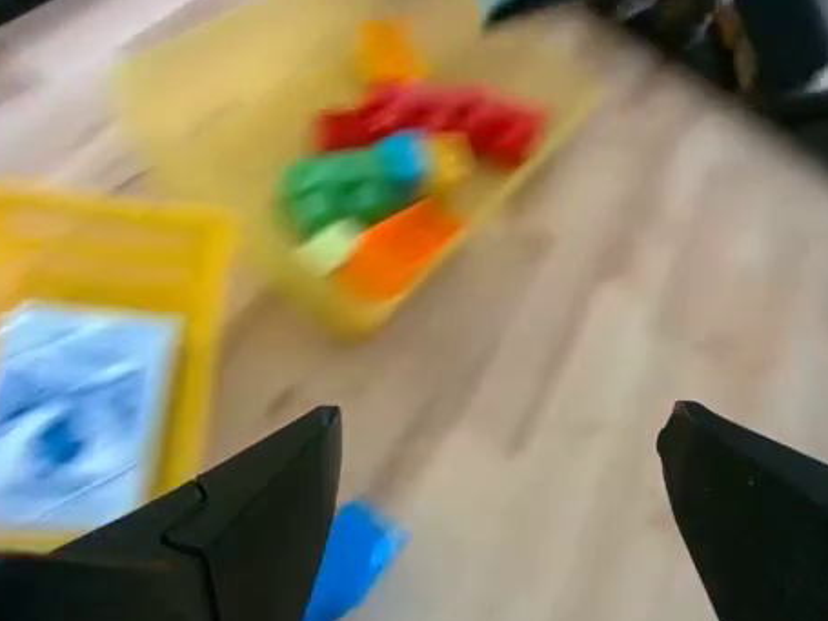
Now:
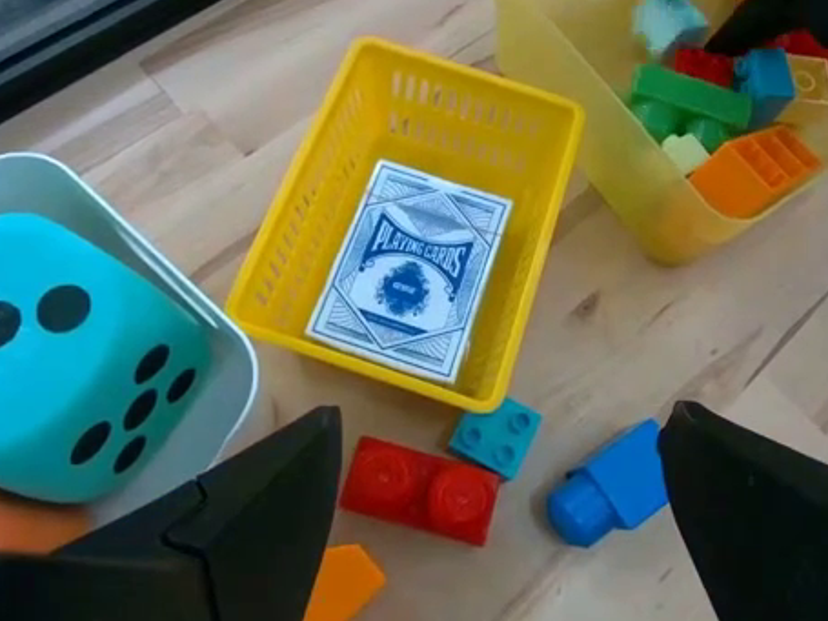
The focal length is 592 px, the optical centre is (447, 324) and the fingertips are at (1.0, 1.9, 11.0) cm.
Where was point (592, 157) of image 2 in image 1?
[260, 256]
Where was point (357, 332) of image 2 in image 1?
[4, 509]
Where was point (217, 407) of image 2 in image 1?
out of view
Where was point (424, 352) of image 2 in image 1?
[94, 504]
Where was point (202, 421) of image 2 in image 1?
out of view
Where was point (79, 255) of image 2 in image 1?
out of view
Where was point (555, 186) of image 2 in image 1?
[208, 301]
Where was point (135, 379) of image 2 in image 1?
out of view
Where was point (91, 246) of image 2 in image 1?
out of view
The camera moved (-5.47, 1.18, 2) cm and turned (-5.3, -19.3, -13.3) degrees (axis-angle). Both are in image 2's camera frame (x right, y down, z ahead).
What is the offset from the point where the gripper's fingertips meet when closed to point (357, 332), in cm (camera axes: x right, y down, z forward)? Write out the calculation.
In image 1: (4, 509)
Lens distortion: small
Corrected for the turn = (4, 509) rotated by (5.3, 19.3, 13.3) degrees = (245, 359)
Shift in x = 245 - 357 = -112 px
Pixels from centre = 245 - 447 = -202 px
Depth = (focal length × move right - pixels from centre × move ahead) / shift = (592 × (-5.47) - (-202) × 2) / (-112) = (-3238.24 - (-404)) / (-112) = -2834.24 / (-112) = 25.3 cm
Right of the camera = (x - centre x) × depth / focal length = (357 - 447) × 25.3 / 592 = -3.8 cm
Down from the camera = (y - centre y) × depth / focal length = (332 - 324) × 25.3 / 592 = 0.3 cm
Offset = (right, down, depth) - fingertips = (-3.8, 0.3, 25.3) - (1.0, 1.9, 11.0) = (-4.8, -1.6, 14.3) cm
Between the fingers? no
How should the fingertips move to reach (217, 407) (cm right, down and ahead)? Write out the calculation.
In image 1: out of view, so can't triangulate
Depth ≈ 26.2 cm
Right of the camera = (x - centre x) × depth / focal length = (217 - 447) × 26.2 / 592 = -10.2 cm
Down from the camera = (y - centre y) × depth / focal length = (407 - 324) × 26.2 / 592 = 3.7 cm
Offset = (right, down, depth) - fingertips = (-10.2, 3.7, 26.2) - (1.0, 1.9, 11.0) = (-11.2, 1.8, 15.2) cm
Between the fingers? no
